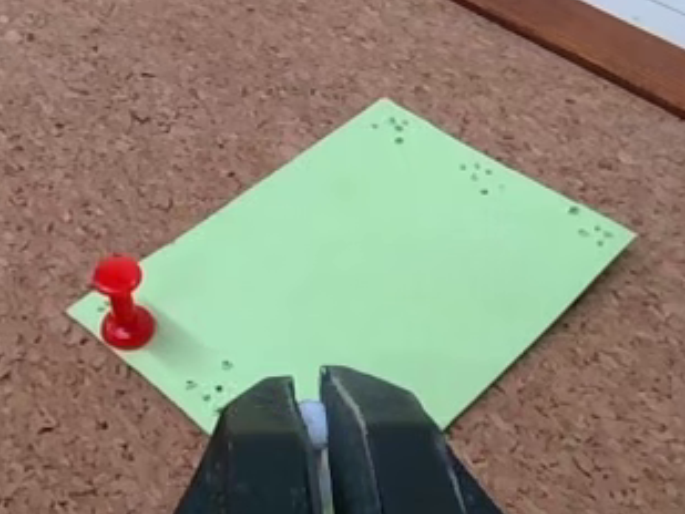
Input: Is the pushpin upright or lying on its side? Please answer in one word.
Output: Upright
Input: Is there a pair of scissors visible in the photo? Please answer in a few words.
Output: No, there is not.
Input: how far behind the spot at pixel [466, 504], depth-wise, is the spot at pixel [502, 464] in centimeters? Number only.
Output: 4.3
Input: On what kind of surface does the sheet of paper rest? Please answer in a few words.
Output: On a cork surface
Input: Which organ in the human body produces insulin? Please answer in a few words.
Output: The pancreas
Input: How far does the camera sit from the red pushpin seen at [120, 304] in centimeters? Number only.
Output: 11.9
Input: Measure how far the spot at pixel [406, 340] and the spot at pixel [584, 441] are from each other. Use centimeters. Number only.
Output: 2.8
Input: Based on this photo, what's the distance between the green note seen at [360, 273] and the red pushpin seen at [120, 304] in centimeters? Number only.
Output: 3.9
